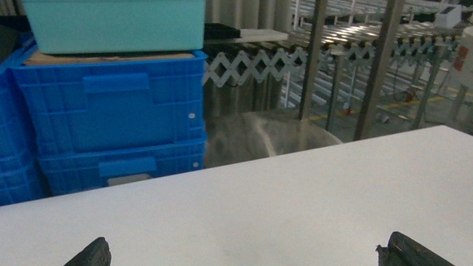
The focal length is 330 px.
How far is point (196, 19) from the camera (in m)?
0.605
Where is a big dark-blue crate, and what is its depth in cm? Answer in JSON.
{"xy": [102, 106], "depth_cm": 56.8}
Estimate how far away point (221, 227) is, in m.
0.510
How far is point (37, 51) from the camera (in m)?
0.603
